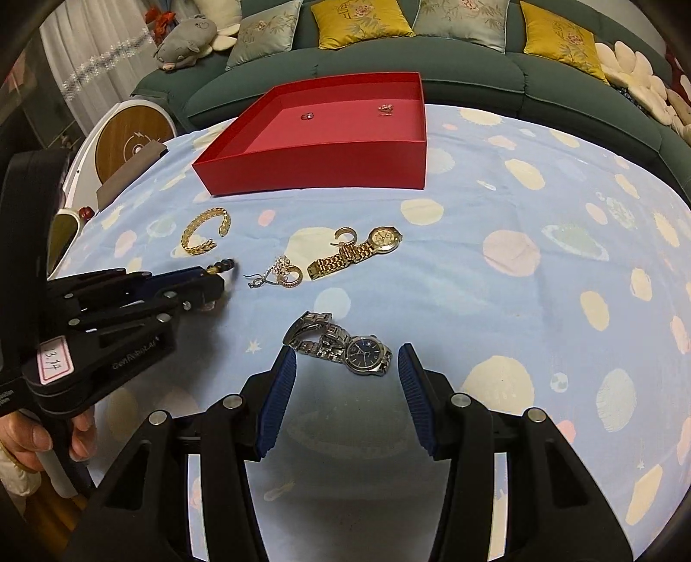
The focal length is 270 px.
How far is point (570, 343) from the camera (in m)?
0.125
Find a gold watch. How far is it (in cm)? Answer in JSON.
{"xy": [385, 238], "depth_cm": 19.2}
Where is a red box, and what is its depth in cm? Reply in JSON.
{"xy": [361, 149], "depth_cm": 19.3}
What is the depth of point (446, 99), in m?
0.668
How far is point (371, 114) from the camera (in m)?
0.318
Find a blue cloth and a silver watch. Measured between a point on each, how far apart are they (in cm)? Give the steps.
Blue cloth: pixel (538, 274), depth ≈ 15.5 cm
Silver watch: pixel (363, 354), depth ≈ 14.9 cm
Difference in the image plane ≈ 13.7 cm
Depth difference = 15.5 - 14.9 = 0.6 cm
Distance = √(difference in the image plane² + depth difference²) = √(13.7² + 0.6²) = 13.7 cm
